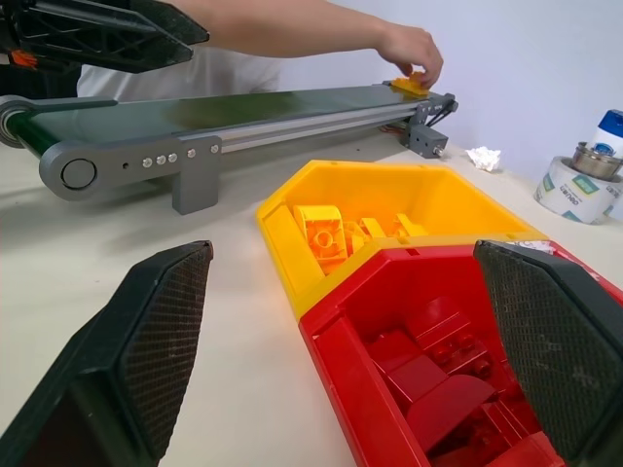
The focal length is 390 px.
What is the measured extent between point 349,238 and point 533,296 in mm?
230

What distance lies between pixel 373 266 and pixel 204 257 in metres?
0.129

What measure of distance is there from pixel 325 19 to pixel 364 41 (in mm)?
77

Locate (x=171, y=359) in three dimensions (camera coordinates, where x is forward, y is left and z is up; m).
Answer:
(0.072, 0.025, -0.024)

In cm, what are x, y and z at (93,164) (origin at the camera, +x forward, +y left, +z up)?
(25.6, 14.3, 4.6)

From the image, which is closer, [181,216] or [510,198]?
[181,216]

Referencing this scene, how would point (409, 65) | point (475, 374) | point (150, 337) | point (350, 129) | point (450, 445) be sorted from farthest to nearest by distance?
point (409, 65) > point (350, 129) > point (475, 374) > point (450, 445) > point (150, 337)

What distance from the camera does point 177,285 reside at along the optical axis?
77 millimetres

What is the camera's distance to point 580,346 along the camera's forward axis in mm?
63

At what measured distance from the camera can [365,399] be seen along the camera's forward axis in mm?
174

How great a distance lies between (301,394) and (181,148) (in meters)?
0.206

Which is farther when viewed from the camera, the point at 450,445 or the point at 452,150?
the point at 452,150

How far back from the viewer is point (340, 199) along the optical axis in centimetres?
32.5

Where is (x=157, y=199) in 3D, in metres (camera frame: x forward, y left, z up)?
(0.349, 0.136, 0.031)

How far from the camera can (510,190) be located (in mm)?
571

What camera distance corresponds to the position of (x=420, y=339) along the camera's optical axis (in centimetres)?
22.2

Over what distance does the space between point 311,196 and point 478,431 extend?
196mm

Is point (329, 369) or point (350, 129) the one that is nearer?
point (329, 369)

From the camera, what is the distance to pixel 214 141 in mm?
330

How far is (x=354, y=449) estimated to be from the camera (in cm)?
16.4

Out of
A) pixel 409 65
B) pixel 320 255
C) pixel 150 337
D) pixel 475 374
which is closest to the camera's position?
pixel 150 337

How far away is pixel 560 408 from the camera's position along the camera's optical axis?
0.068 metres

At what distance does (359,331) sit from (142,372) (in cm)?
17.7
